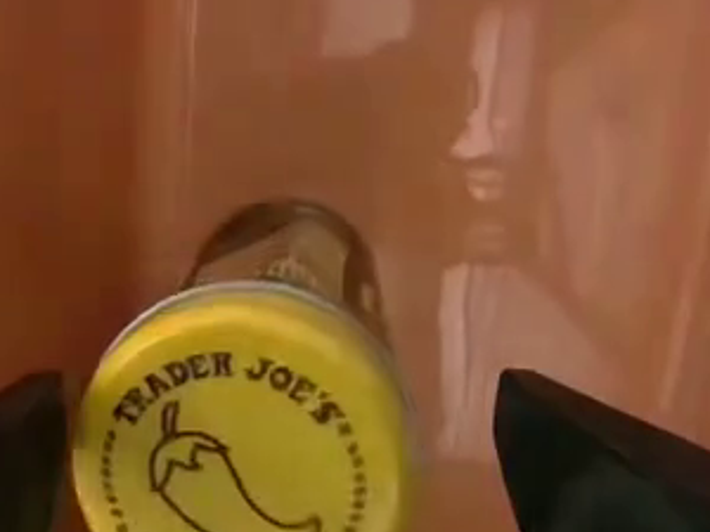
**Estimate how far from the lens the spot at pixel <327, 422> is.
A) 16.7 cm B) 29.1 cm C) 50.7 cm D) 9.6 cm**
D

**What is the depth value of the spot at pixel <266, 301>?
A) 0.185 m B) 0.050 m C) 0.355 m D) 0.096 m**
D

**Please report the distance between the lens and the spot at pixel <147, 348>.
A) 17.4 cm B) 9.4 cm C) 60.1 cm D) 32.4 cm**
B

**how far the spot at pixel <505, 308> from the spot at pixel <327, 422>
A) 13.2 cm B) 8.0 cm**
A

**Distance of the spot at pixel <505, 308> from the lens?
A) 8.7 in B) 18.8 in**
A

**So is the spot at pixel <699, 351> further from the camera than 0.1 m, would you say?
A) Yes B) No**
A

